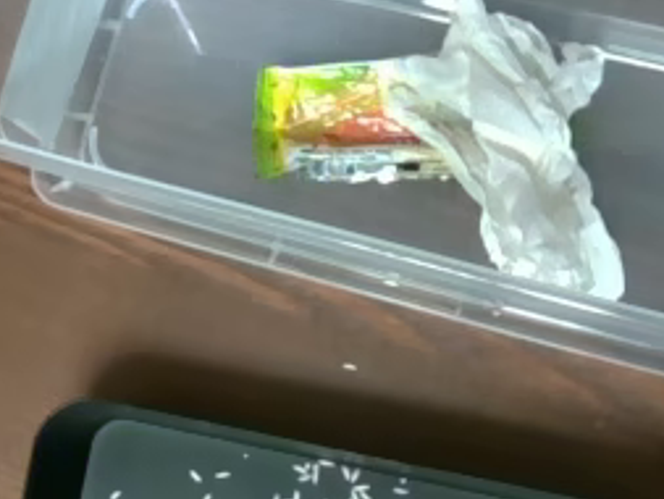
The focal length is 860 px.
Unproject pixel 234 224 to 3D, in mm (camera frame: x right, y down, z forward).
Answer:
(-45, -11, 386)

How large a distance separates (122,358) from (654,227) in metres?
0.24

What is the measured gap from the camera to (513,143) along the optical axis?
0.33m

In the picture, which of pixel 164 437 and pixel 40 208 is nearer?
pixel 164 437

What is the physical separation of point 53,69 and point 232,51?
0.08m

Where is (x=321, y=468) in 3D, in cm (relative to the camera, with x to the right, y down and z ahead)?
(-0.5, 9.5, 36.4)

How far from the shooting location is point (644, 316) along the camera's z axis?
32.9 centimetres

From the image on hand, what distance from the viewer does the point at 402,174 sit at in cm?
37.4

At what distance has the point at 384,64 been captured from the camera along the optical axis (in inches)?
13.88

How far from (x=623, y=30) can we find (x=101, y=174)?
226mm

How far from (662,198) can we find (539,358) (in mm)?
85

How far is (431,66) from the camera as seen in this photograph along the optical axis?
33.4 centimetres

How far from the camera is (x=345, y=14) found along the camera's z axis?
0.40 metres

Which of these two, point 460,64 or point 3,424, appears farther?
point 3,424

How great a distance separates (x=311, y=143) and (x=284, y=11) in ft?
0.25

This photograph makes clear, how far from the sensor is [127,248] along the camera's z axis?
397 mm

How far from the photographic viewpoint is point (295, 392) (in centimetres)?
37.6

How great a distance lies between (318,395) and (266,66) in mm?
145

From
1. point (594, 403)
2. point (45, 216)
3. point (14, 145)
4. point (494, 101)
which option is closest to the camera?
point (14, 145)

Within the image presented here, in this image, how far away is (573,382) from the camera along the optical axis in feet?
1.20

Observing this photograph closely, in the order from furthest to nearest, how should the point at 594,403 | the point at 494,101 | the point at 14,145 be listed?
the point at 594,403 → the point at 494,101 → the point at 14,145

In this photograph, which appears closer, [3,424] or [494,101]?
[494,101]

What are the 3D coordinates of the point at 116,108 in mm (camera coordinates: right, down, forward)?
(-103, -67, 406)
